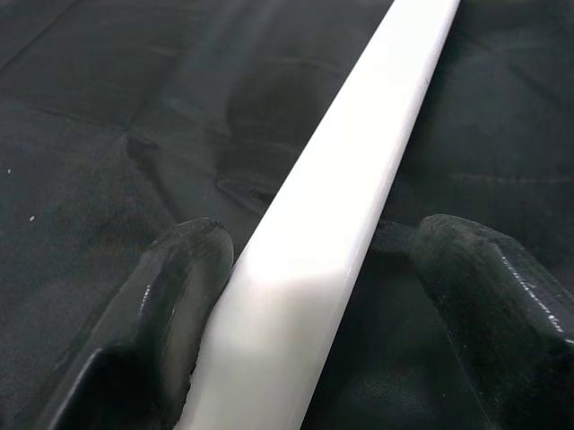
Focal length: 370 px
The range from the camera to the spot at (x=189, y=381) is 8.0 centimeters.
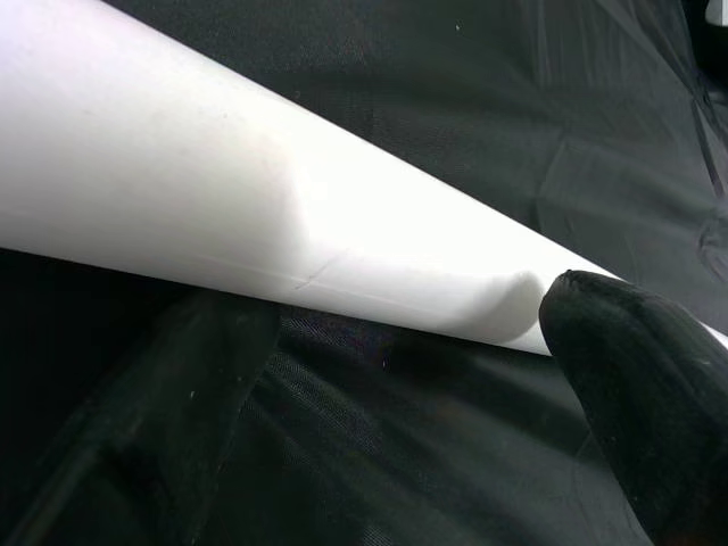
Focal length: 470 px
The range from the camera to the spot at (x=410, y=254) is 8.2 centimeters.
